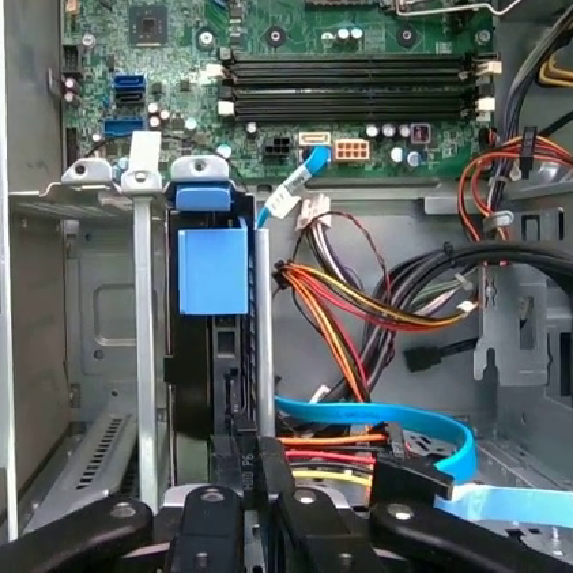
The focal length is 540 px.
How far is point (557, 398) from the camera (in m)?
0.262
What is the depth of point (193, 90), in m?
0.305
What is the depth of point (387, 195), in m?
0.317
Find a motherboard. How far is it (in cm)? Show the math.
Location: (251, 41)
Edge pixels: (63, 50), (493, 50)
Apparent size = 493 - 63 = 430 px
True size ≈ 24.5 cm
Distance from the camera = focal length * true size / apparent size = 540 * 24.5 / 430 = 30.8 cm
